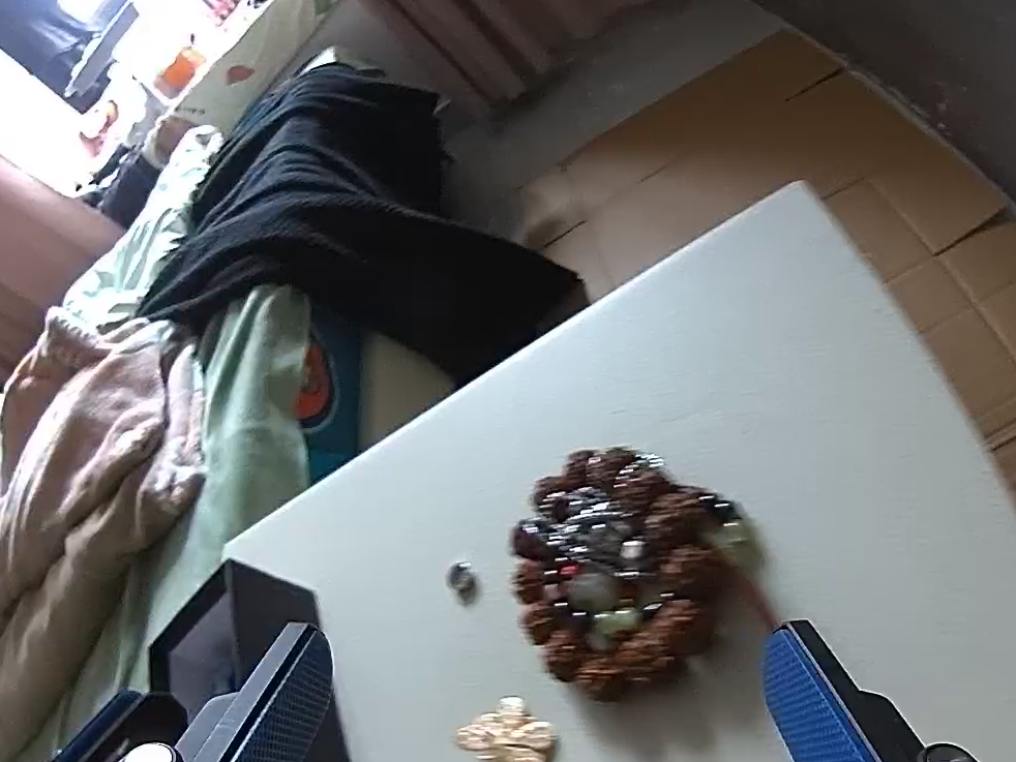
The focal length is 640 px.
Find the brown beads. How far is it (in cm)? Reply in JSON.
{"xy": [623, 577], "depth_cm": 21.5}
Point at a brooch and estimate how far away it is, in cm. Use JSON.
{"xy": [508, 748], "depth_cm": 22.2}
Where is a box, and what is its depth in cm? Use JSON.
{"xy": [265, 618], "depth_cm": 28.8}
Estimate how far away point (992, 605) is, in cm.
14.3
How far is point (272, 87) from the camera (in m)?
1.304
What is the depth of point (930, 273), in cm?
63.4
